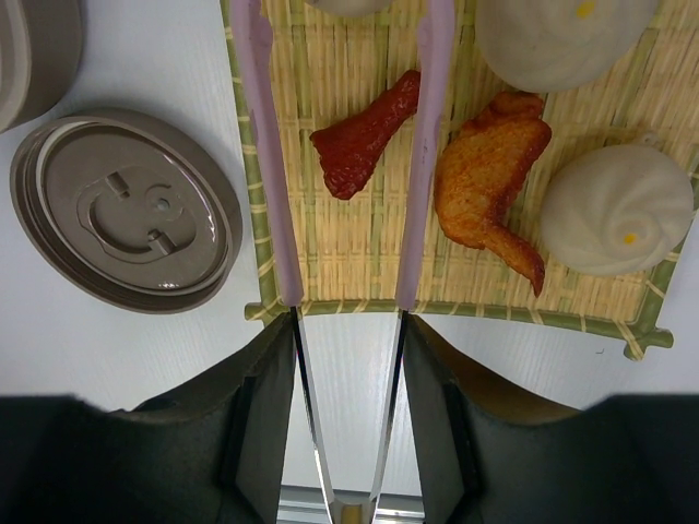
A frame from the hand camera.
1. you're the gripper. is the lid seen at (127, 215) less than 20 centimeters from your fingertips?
yep
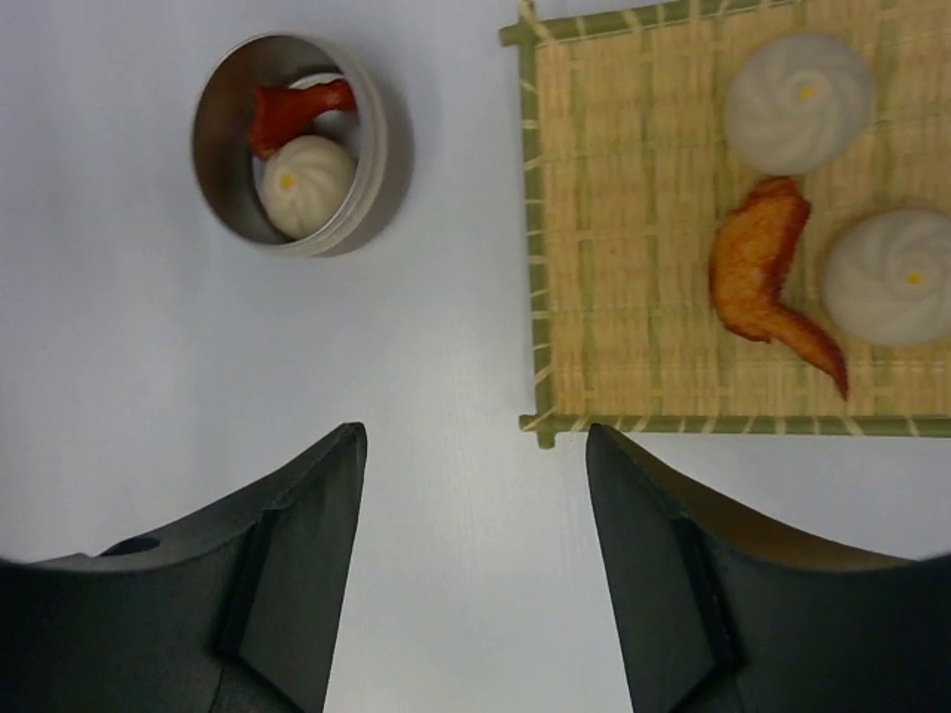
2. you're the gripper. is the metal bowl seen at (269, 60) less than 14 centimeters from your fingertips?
nope
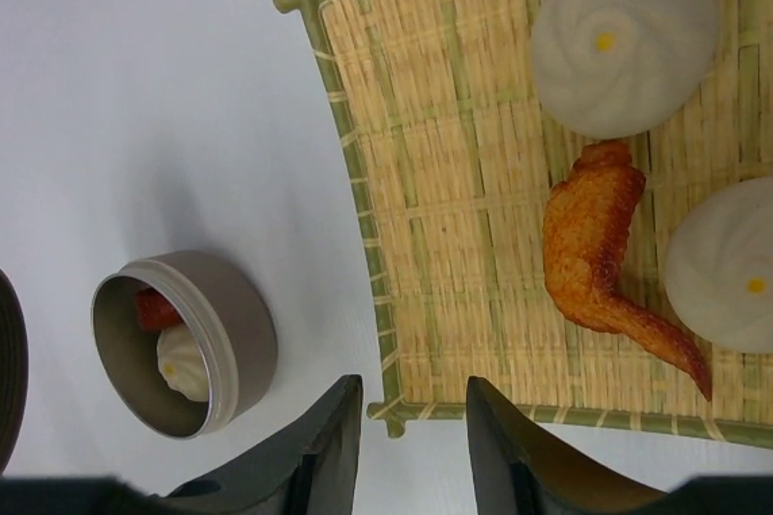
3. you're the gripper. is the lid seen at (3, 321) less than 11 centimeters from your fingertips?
nope
